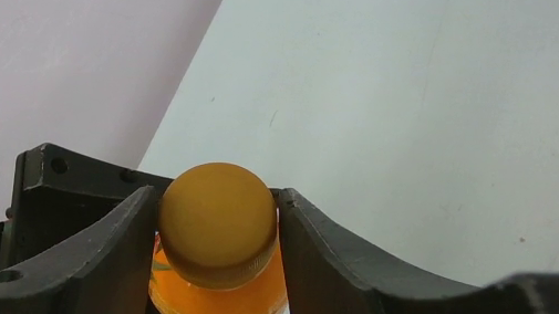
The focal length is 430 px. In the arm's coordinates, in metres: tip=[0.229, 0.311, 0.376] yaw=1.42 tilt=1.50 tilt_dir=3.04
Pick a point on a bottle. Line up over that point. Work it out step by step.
Bottle: pixel (218, 285)
Spot straight below the gripper: (216, 198)
Offset right in the picture ≈ -0.004 m
Offset up in the picture ≈ -0.028 m
Picture right, in the arm's axes = (cos(yaw), sin(yaw)) = (cos(1.42), sin(1.42)) = (0.150, 0.989)
Picture up, in the arm's axes = (-sin(yaw), cos(yaw)) = (-0.989, 0.150)
Move = offset right · picture right + offset up · picture up = -0.004 · (0.150, 0.989) + (-0.028) · (-0.989, 0.150) = (0.027, -0.008) m
Goal = tip + move = (0.229, 0.311) + (0.027, -0.008) = (0.256, 0.303) m
Distance to move = √(0.027² + (-0.008)²) = 0.028 m
Lined up to begin with (within 0.02 m)? 0.028 ≥ 0.02, so no
